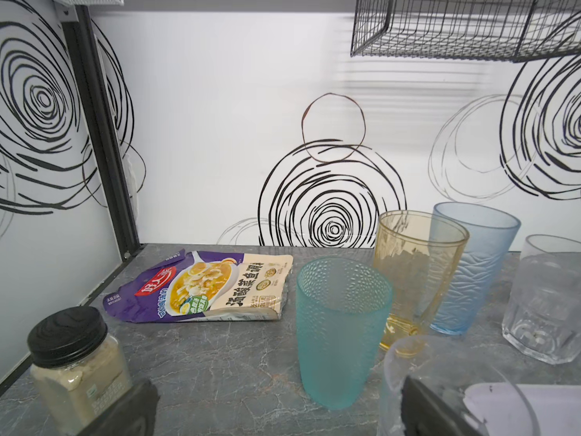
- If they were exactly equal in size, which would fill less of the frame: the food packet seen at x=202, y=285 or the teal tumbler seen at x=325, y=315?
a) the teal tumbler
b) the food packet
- b) the food packet
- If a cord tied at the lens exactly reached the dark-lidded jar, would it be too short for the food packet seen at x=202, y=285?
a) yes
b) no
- a) yes
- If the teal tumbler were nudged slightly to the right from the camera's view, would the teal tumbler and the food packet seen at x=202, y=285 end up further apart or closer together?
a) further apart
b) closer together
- a) further apart
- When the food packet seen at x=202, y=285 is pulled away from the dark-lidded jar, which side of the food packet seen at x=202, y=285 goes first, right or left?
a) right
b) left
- a) right
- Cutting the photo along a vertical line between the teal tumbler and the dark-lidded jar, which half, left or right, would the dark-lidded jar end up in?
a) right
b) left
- b) left
